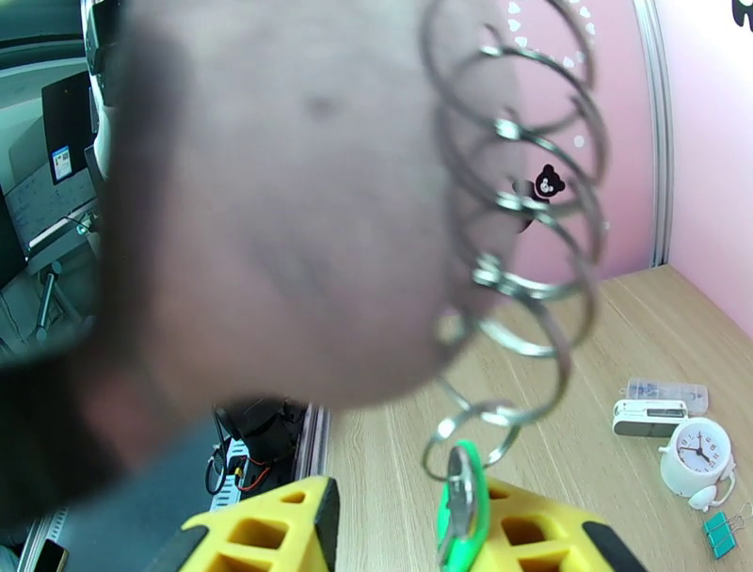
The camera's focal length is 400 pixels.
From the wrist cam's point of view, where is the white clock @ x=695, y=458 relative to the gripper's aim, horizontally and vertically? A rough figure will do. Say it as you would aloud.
thirteen inches right, eight inches down
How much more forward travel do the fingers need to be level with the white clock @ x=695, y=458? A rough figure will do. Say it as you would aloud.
five inches
